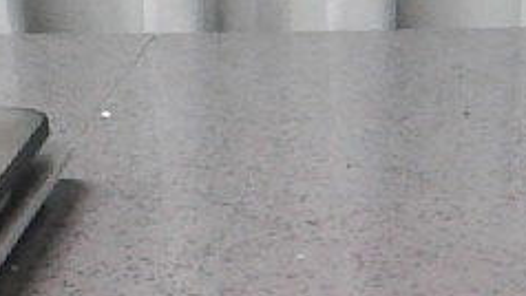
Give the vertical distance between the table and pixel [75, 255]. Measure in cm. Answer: 0
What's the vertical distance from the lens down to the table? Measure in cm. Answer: 17
